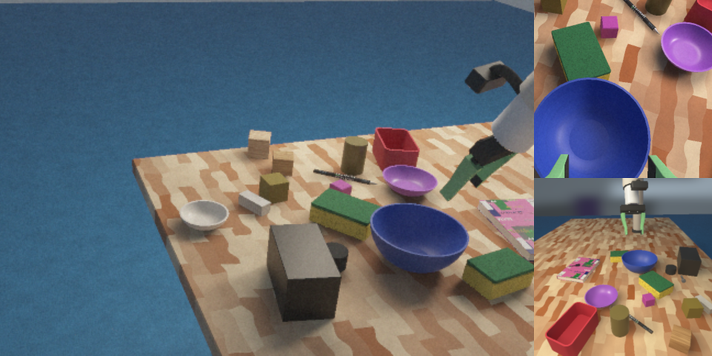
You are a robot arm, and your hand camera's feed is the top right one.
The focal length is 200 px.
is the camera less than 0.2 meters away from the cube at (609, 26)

no

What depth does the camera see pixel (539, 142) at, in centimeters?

24.3 centimeters

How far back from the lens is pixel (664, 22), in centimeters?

41.1 centimeters

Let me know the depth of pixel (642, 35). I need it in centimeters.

38.9 centimeters

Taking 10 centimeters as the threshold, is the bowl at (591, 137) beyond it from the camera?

yes

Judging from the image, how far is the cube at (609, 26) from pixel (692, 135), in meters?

0.225 meters

